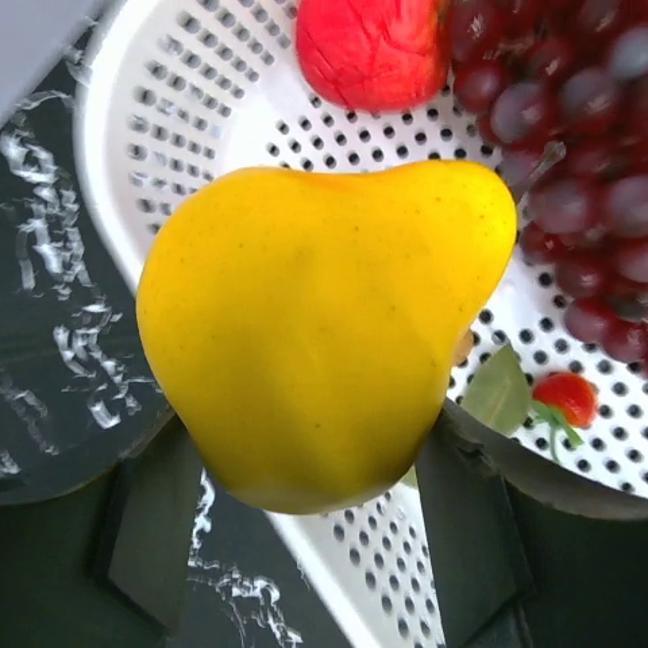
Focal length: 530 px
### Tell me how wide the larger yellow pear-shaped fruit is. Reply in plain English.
0.062 m

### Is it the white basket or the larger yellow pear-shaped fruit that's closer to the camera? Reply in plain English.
The larger yellow pear-shaped fruit, I think.

